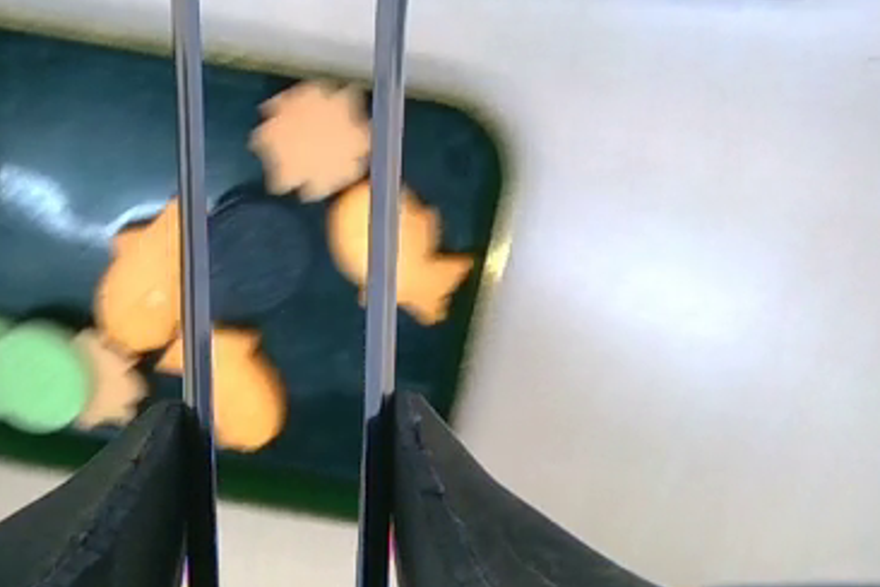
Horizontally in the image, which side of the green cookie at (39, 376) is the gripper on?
Right
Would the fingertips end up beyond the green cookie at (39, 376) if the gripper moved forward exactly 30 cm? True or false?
True
